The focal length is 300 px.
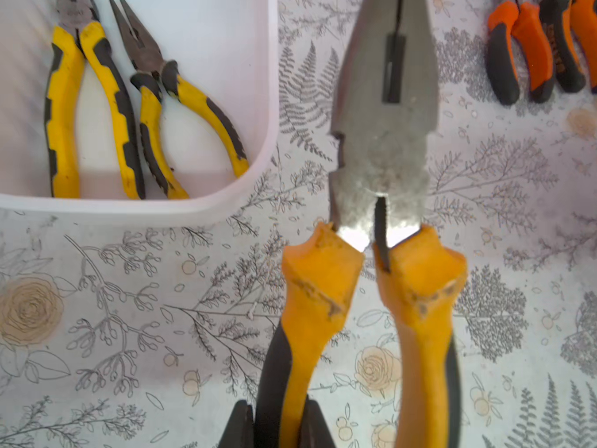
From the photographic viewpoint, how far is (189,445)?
0.163 m

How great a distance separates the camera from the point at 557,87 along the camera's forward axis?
282 millimetres

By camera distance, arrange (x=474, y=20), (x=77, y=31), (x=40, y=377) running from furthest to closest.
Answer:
(x=474, y=20) → (x=77, y=31) → (x=40, y=377)

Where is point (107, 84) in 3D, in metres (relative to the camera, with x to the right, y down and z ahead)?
(-0.124, -0.084, 0.192)

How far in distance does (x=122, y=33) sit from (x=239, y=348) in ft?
0.712

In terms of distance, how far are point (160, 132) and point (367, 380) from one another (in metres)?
0.209

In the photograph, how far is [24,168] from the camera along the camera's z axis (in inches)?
6.78

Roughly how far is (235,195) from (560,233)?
0.252 meters

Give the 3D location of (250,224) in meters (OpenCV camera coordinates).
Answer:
(-0.033, 0.001, 0.203)

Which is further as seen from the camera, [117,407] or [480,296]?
[480,296]

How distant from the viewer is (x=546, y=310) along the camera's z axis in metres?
0.219

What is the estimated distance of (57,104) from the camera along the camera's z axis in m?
0.186

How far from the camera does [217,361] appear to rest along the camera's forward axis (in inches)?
6.98

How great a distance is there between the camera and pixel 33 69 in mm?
188

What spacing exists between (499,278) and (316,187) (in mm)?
147

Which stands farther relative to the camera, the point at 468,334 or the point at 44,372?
the point at 468,334

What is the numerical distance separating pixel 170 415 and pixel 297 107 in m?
0.213

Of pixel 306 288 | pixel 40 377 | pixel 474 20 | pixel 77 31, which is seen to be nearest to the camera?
pixel 306 288

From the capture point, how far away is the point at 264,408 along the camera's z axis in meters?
0.069

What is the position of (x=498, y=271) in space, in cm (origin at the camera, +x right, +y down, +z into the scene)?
(14.6, 3.3, 22.2)

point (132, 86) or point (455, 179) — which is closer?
point (132, 86)

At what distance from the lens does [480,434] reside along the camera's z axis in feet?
0.619

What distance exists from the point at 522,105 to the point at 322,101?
176mm
